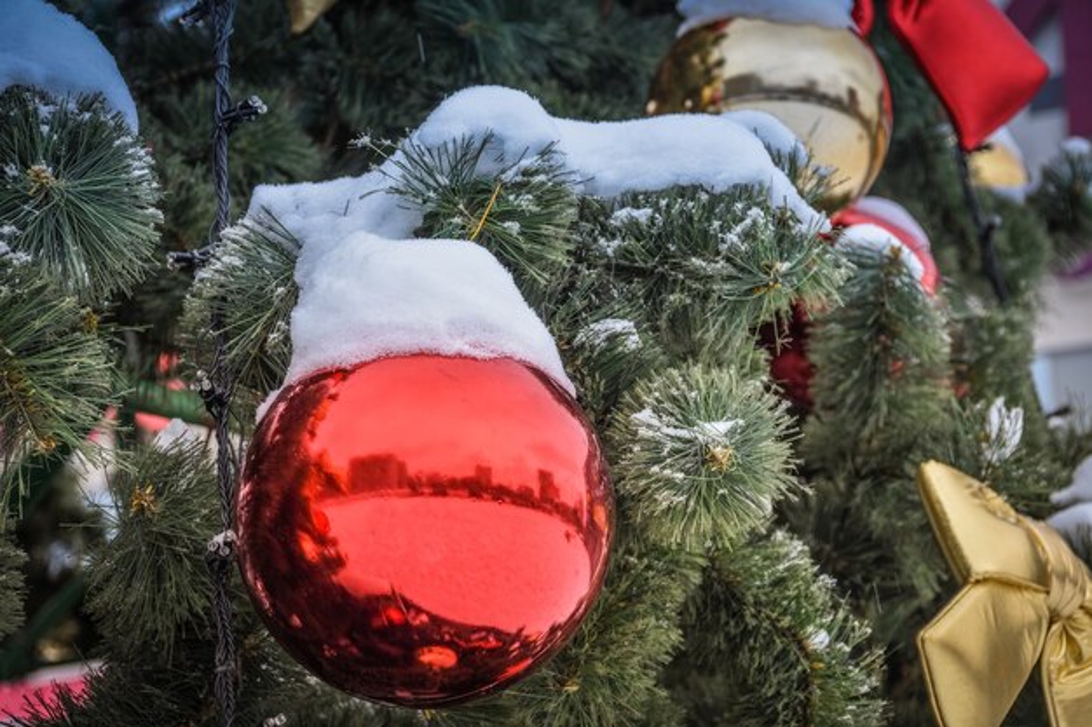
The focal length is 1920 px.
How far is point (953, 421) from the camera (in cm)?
113.4
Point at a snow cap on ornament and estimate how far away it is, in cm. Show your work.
Position in the image: (410, 305)
Endpoints: (302, 295), (546, 330)
Span in pixels = √((546 - 302)² + (330 - 295)²) = 246 px
Actual span ≈ 10.2 cm
Distance from the camera = focal length · actual span / span in pixels = 1920 · 10.2 / 246 = 79.6 cm
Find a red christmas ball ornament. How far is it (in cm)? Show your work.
Position in the image: (423, 525)
Endpoints: (241, 550), (611, 497)
Span in pixels = √((611 - 241)² + (550 - 497)²) = 374 px
Actual span ≈ 14.8 cm
Distance from the camera = focal length · actual span / span in pixels = 1920 · 14.8 / 374 = 76.0 cm
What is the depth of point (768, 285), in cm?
87.5
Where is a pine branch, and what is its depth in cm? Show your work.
Position in the image: (707, 262)
Endpoints: (581, 237), (839, 283)
Span in pixels = √((839 - 581)² + (283 - 237)²) = 262 px
Actual span ≈ 12.3 cm
Distance from the camera = focal length · actual span / span in pixels = 1920 · 12.3 / 262 = 90.1 cm
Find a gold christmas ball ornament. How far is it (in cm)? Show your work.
Position in the image: (789, 89)
Endpoints: (674, 46), (890, 131)
Span in pixels = √((890 - 674)² + (131 - 46)²) = 232 px
Actual span ≈ 13.9 cm
Distance from the camera = focal length · actual span / span in pixels = 1920 · 13.9 / 232 = 115.0 cm
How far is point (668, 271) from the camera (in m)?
0.913
